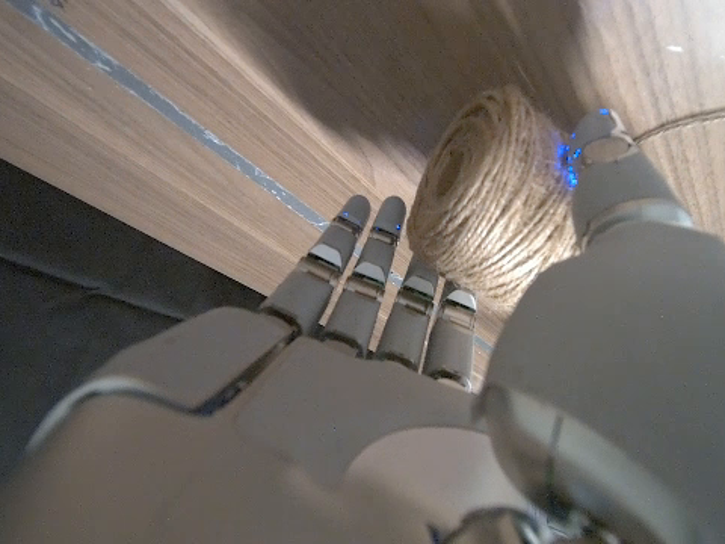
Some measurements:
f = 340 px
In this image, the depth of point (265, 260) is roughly 0.41 metres.
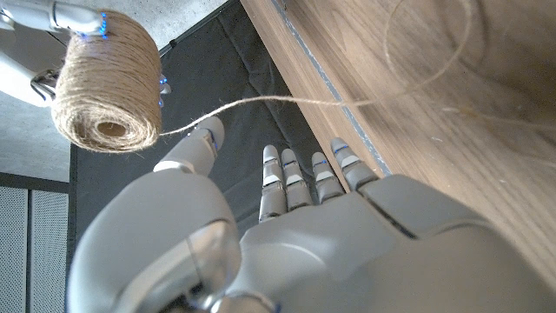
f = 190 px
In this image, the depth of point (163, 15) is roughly 0.81 metres.
